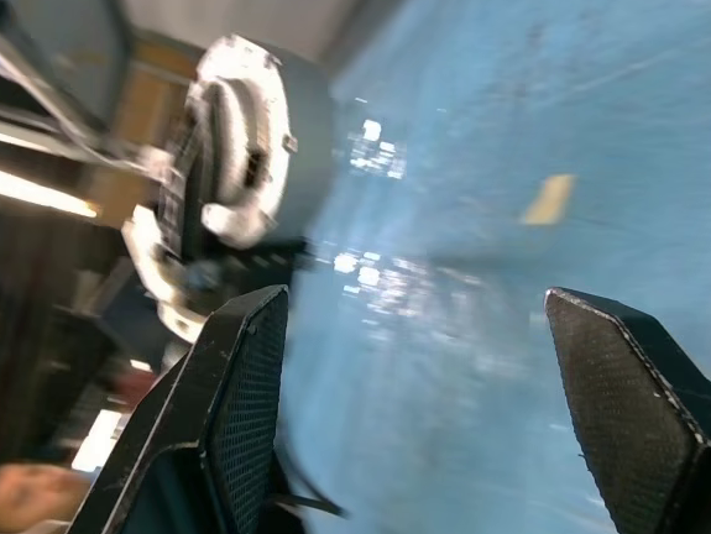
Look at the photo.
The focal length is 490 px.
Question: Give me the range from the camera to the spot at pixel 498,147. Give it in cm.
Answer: Roughly 28.3 cm.

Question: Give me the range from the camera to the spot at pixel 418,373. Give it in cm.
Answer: Roughly 29.7 cm.

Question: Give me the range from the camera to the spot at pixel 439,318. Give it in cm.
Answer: Roughly 29.3 cm.

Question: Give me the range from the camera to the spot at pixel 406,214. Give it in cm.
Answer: Roughly 38.4 cm.

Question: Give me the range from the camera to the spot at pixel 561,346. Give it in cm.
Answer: Roughly 9.8 cm.

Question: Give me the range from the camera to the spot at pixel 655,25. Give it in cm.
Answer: Roughly 19.7 cm.

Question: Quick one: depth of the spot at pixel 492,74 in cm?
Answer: Roughly 31.4 cm.

